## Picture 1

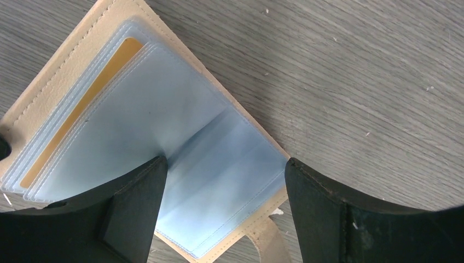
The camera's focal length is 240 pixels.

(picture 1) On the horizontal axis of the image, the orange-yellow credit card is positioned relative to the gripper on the left.
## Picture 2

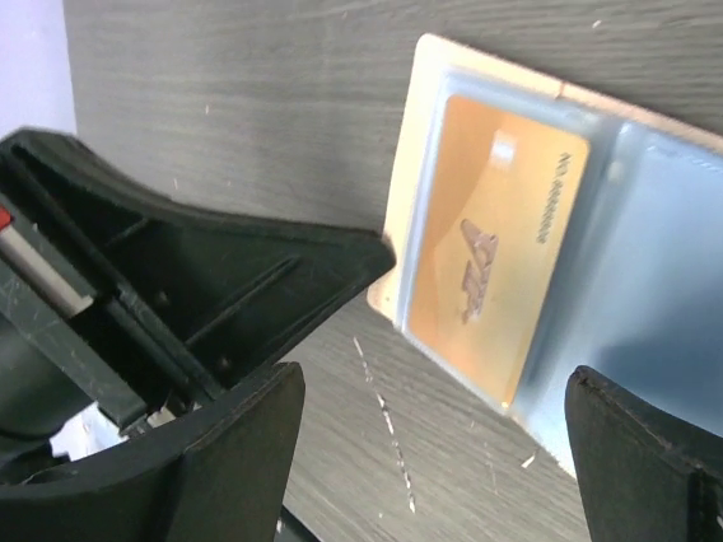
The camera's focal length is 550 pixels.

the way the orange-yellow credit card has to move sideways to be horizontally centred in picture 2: left.
